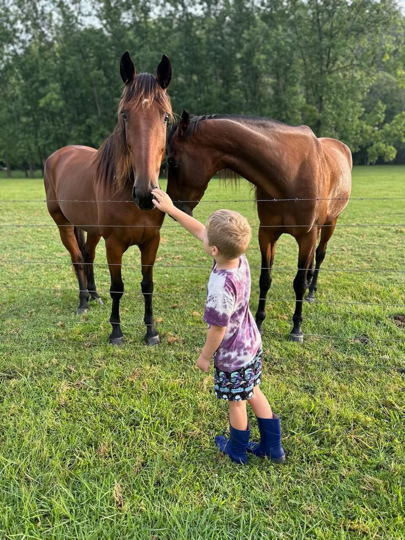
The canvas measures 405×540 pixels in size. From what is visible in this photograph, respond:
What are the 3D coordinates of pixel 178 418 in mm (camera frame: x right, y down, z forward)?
(-171, 1061, 2385)

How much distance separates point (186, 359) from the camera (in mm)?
3186

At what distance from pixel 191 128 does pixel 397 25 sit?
32086 mm

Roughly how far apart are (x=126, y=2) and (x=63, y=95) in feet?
34.4

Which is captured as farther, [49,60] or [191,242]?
[49,60]

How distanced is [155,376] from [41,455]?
3.37 ft

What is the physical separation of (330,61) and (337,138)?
638 centimetres

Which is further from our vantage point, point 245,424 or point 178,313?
point 178,313

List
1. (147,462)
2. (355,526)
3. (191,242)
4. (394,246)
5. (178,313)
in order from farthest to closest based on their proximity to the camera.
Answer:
1. (191,242)
2. (394,246)
3. (178,313)
4. (147,462)
5. (355,526)

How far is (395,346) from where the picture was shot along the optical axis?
3.26 meters

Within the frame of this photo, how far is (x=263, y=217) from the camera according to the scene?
11.9ft

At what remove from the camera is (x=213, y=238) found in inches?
68.4

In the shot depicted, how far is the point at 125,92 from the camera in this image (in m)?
2.63

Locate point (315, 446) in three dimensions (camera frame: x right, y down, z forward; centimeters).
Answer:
(73, 113, 214)

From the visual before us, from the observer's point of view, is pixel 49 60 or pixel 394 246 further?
pixel 49 60

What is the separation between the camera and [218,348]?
6.29 feet

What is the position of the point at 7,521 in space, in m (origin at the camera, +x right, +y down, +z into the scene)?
(-0.99, 1.27, 1.69)

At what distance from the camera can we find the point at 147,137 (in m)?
2.51

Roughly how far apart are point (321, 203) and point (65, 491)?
319 cm

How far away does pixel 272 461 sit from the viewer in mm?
2053

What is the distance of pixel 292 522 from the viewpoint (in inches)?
65.7

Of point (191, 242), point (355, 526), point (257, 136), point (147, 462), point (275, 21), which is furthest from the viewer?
point (275, 21)

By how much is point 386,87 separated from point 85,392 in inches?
1844
